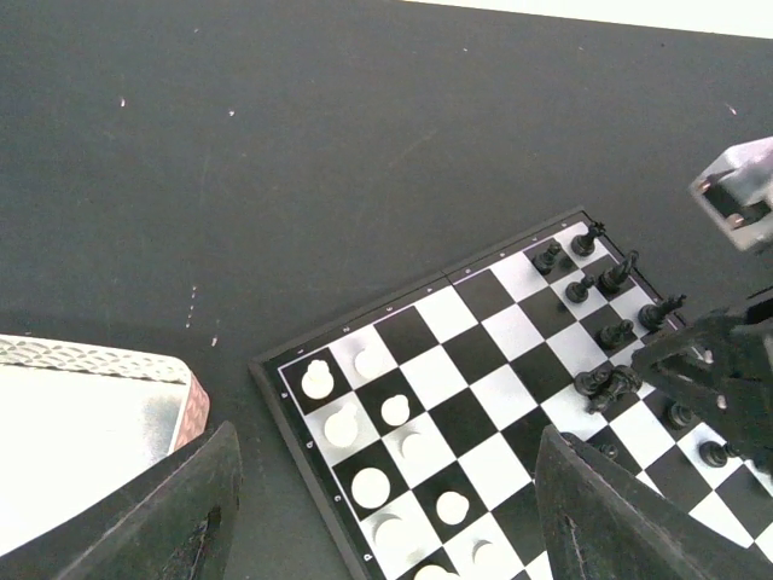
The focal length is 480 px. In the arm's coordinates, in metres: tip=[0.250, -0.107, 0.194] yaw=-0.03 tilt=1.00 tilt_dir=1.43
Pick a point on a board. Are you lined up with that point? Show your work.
Board: pixel (484, 344)
Where the gripper would land, going straight down: (334, 528)
Offset right in the image ≈ 0.088 m
Offset up in the image ≈ 0.108 m
Image right, in the arm's axes = (cos(yaw), sin(yaw)) = (cos(-0.03), sin(-0.03)) = (1.000, -0.030)
Image up, in the arm's axes = (-sin(yaw), cos(yaw)) = (0.030, 1.000)
Move = offset right * image right + offset up * image up = 0.088 * (1.000, -0.030) + 0.108 * (0.030, 1.000) = (0.091, 0.105) m
New position = tip + move = (0.250, -0.107) + (0.091, 0.105) = (0.341, -0.002) m
Length of the move = sqrt(0.091^2 + 0.105^2) = 0.139 m
Lined up (within 0.02 m)? 0.139 >= 0.02, so no
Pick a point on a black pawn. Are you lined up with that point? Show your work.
Black pawn: pixel (544, 260)
Where the gripper would land, going straight down: (334, 528)
Offset right in the image ≈ 0.135 m
Offset up in the image ≈ 0.173 m
Image right, in the arm's axes = (cos(yaw), sin(yaw)) = (cos(-0.03), sin(-0.03)) = (1.000, -0.030)
Image up, in the arm's axes = (-sin(yaw), cos(yaw)) = (0.030, 1.000)
Move = offset right * image right + offset up * image up = 0.135 * (1.000, -0.030) + 0.173 * (0.030, 1.000) = (0.140, 0.169) m
New position = tip + move = (0.250, -0.107) + (0.140, 0.169) = (0.390, 0.062) m
Length of the move = sqrt(0.140^2 + 0.169^2) = 0.219 m
Lined up (within 0.02 m)? 0.219 >= 0.02, so no
